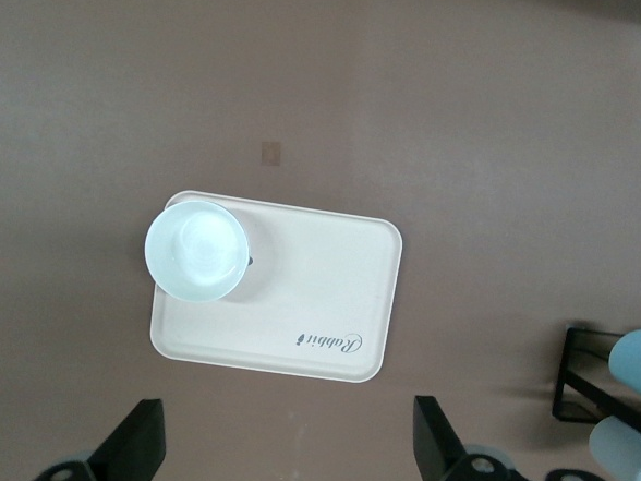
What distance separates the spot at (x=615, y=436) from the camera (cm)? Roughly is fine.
49 centimeters
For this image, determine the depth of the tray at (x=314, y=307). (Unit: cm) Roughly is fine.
56 centimeters
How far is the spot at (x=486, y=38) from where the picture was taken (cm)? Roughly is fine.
54 centimeters
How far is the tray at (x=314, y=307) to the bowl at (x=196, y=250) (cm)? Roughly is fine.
17 centimeters
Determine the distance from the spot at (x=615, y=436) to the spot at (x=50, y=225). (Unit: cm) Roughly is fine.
74 centimeters
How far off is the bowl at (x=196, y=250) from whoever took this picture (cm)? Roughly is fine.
53 centimeters
